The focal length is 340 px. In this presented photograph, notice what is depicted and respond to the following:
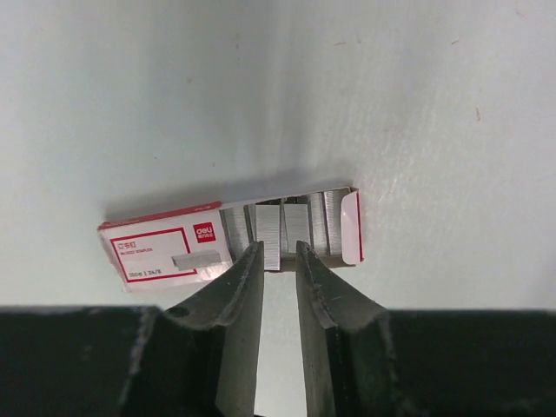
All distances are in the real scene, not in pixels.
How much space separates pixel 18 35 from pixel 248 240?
0.14m

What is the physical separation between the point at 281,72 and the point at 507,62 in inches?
3.85

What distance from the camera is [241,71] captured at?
0.15 metres

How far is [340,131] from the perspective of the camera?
16.0cm

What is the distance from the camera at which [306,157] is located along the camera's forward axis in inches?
6.50

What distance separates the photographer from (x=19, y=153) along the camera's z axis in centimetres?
17.7

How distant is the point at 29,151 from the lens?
176 mm

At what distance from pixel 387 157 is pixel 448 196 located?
1.43 inches

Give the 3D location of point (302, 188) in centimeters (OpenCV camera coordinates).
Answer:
(1.0, -1.1, 17.0)

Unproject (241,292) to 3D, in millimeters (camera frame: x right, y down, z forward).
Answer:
(-11, 21, 89)

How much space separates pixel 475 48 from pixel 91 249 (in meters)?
0.22

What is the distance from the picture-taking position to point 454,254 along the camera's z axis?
175 mm

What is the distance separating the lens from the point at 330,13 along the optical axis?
0.14 m

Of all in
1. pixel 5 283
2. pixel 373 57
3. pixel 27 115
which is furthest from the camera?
pixel 5 283

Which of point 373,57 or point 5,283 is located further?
point 5,283

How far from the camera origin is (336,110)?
15.7cm

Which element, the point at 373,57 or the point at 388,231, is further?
the point at 388,231

